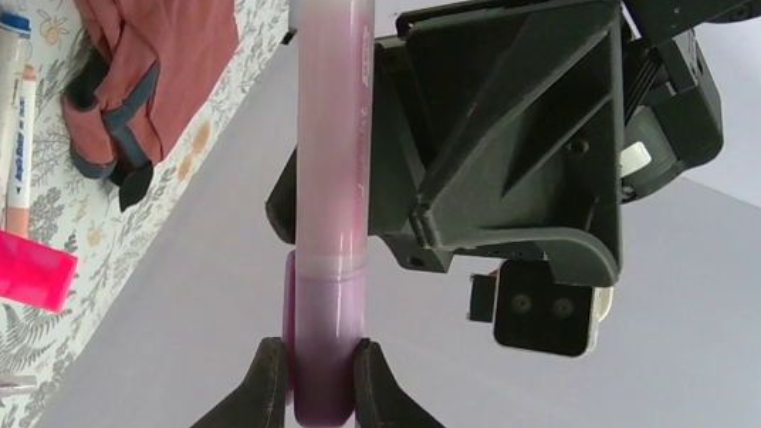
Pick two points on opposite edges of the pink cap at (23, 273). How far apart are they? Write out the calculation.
Physical size ≈ 2.5 cm
Opposite edges: (15, 300), (34, 242)
Size in the image = sqrt((34 - 15)^2 + (300 - 242)^2) = 61 px
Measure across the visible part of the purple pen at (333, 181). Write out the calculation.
Physical size ≈ 1.7 cm
Opposite edges: (296, 181), (367, 182)
Size in the image = sqrt((367 - 296)^2 + (182 - 181)^2) = 71 px
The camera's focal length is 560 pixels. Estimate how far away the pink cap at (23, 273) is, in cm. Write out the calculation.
Distance = focal length * physical size / size in the image = 560 * 2.5 / 61 = 23.0 cm
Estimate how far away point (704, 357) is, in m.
0.674
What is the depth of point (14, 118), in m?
0.323
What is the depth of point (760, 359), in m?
0.685
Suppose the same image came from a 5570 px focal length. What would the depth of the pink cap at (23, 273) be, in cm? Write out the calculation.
Distance = focal length * physical size / size in the image = 5570 * 2.5 / 61 = 228.3 cm
